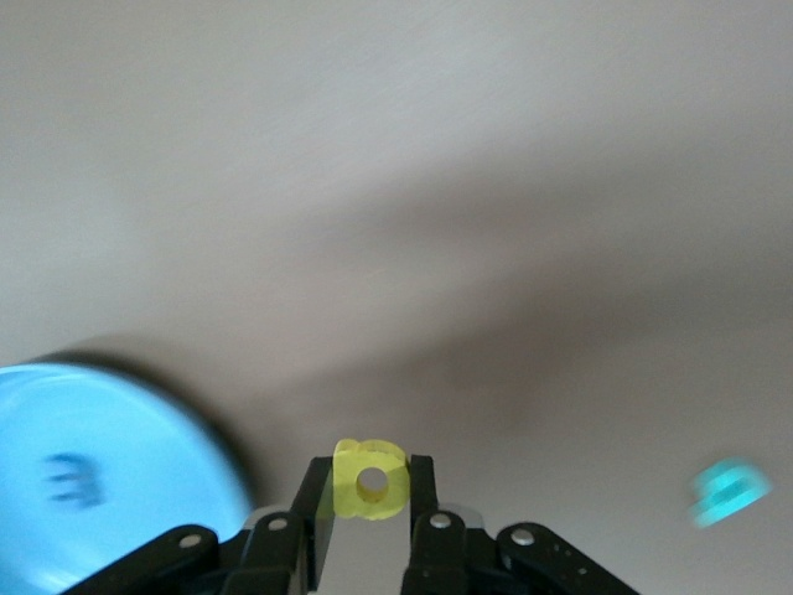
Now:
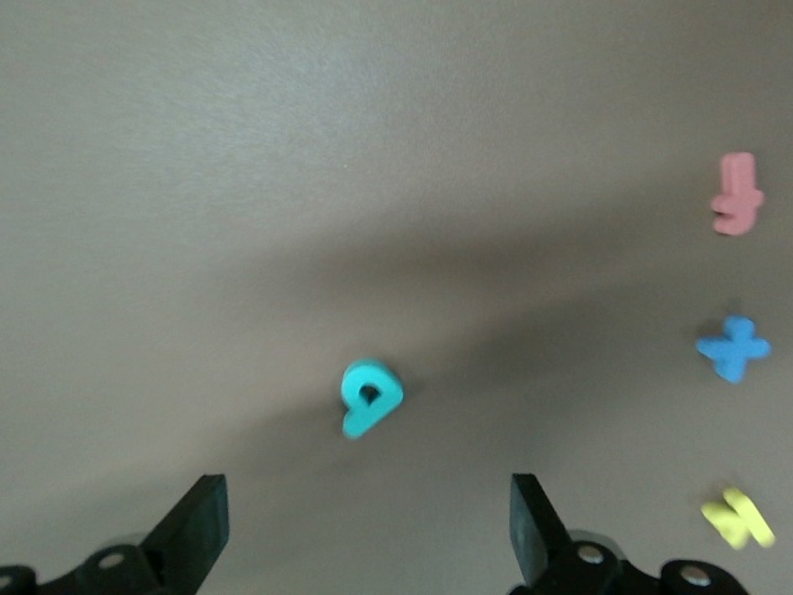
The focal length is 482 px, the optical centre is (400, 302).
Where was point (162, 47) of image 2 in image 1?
[608, 227]
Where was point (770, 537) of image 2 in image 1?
out of view
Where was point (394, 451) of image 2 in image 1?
[736, 531]
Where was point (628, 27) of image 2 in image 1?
out of view
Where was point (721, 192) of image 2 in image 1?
out of view
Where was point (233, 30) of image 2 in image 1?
[668, 213]
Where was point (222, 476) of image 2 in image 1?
on the gripper
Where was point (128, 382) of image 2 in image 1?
[529, 467]
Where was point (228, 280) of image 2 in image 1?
[625, 398]
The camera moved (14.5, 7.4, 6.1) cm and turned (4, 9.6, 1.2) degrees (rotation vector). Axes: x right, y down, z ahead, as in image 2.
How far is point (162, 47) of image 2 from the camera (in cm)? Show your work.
In image 1: (608, 227)
Lens distortion: small
Corrected for the turn = (608, 227) rotated by (-4, -9.6, -1.2) degrees = (515, 261)
Shift in x = 515 - 162 = 353 px
Pixels from centre = 515 - 400 = 115 px
Depth = (focal length * move right - pixels from centre * move ahead) / shift = (482 * 14.5 - 115 * 6.1) / 353 = (6989 - 701.5) / 353 = 6287.5 / 353 = 17.8 cm
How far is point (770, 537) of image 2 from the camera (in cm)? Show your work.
In image 1: out of view, so can't triangulate
Depth by eye: about 24.3 cm
